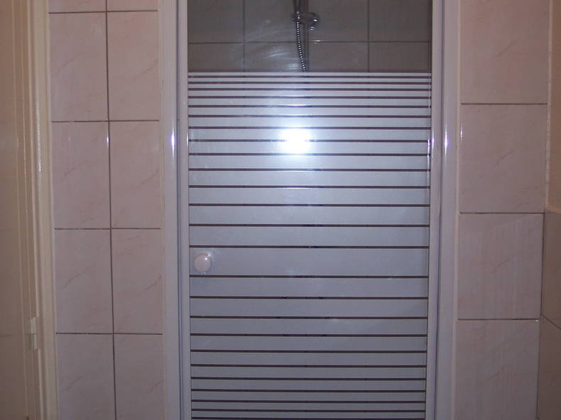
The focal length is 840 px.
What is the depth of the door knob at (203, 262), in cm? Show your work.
Edges: (202, 253), (202, 273)
Physical span ~ 4.7 cm
Span in pixels = 273 - 253 = 20 px
Distance = focal length * physical span / span in pixels = 840 * 4.7 / 20 = 197.4 cm
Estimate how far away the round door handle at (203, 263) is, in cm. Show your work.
Edges: (202, 253), (202, 273)
Physical span ~ 4.8 cm
Span in pixels = 273 - 253 = 20 px
Distance = focal length * physical span / span in pixels = 840 * 4.8 / 20 = 201.6 cm
